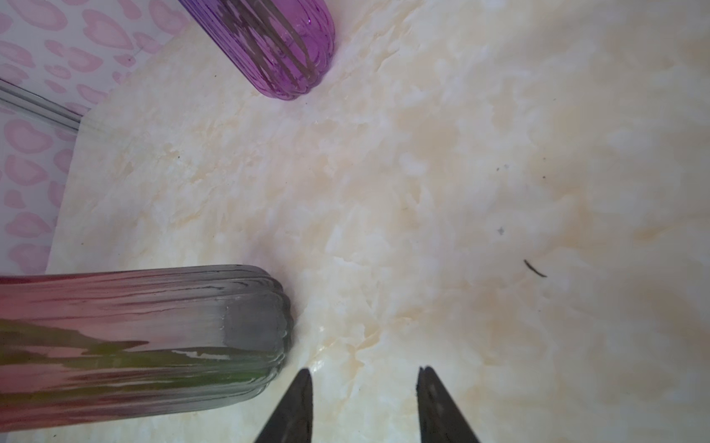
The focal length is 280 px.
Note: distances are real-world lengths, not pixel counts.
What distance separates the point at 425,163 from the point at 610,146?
0.11 m

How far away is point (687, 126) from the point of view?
14.6 cm

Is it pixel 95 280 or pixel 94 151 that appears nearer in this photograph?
pixel 95 280

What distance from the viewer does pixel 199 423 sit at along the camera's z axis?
0.890ft

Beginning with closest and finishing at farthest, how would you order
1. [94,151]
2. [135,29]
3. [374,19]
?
[374,19]
[135,29]
[94,151]

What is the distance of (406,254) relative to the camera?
208 mm

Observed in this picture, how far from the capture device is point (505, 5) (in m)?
0.21

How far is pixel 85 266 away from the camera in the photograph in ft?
1.56

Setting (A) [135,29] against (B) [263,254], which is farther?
(A) [135,29]

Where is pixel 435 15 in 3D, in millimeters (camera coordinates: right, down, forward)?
(70, -168, 243)

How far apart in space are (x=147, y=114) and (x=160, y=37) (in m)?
0.17

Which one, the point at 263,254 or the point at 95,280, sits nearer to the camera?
the point at 95,280

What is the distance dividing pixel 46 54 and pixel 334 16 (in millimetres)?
635

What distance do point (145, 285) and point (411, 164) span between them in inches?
7.89

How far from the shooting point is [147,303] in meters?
0.18

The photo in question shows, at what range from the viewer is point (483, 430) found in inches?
6.32

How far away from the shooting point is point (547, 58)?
18.9 centimetres

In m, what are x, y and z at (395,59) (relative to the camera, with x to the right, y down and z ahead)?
(0.037, -0.137, 0.254)

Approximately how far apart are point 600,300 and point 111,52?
82.1 cm

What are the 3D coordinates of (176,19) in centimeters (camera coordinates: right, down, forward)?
(-32.4, -34.3, 52.1)

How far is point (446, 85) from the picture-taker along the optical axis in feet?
0.73

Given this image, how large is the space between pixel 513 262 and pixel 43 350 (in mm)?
265

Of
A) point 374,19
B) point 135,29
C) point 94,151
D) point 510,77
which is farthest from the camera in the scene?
point 94,151
